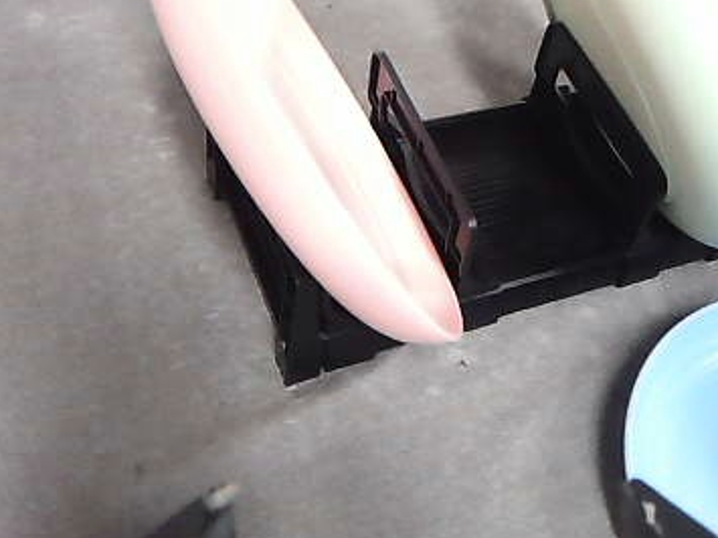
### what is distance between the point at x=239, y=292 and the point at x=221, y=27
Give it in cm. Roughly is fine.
Around 17 cm

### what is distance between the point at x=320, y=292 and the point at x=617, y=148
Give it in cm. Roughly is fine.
Around 16 cm

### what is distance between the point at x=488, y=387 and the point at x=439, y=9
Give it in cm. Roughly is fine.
Around 25 cm

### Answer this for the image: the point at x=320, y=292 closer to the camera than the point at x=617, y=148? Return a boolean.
True

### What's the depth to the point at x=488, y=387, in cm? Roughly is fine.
Around 41 cm

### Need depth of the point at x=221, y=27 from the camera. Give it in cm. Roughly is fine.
Around 27 cm

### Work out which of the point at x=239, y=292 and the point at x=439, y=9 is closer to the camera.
The point at x=239, y=292

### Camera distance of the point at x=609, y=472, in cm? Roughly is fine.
Around 39 cm

